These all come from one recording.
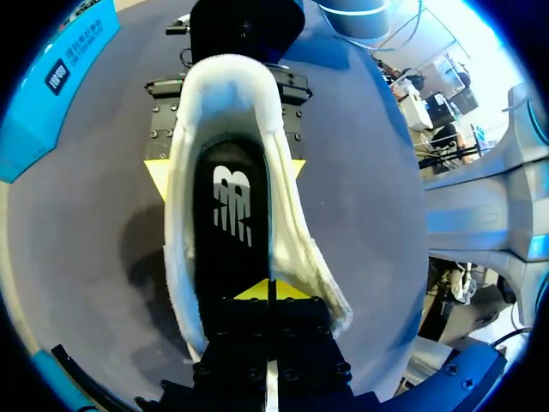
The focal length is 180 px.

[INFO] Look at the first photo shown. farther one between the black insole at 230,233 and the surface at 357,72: the surface at 357,72
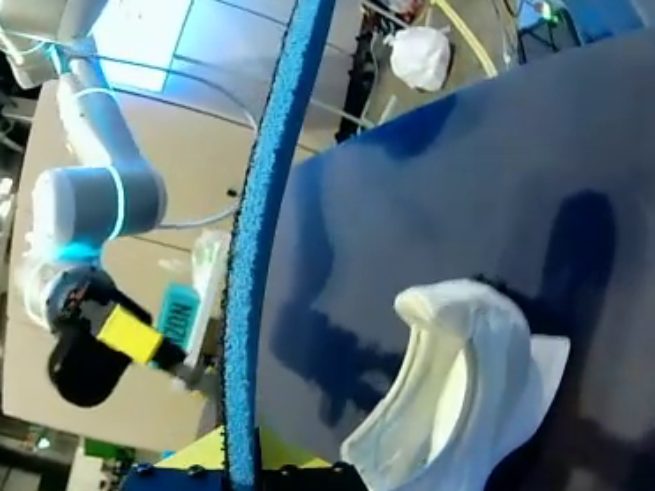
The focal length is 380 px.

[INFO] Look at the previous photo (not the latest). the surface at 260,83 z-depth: 61 mm
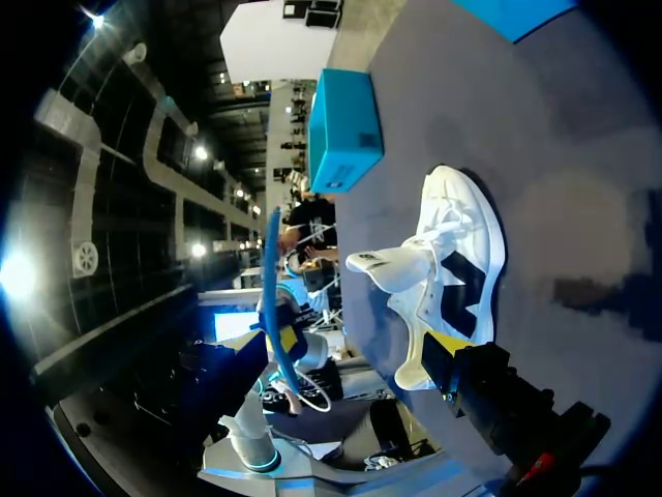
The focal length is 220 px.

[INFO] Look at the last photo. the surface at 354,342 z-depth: 913 mm
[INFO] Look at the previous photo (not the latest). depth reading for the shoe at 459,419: 177 mm
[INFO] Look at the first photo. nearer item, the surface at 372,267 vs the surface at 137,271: the surface at 137,271
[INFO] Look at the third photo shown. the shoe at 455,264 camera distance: 219 mm
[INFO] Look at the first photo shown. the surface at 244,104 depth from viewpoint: 74 mm
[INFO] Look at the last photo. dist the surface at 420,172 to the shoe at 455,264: 214 mm
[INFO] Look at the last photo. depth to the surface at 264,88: 5459 mm
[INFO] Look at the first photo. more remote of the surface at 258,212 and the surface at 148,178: the surface at 148,178
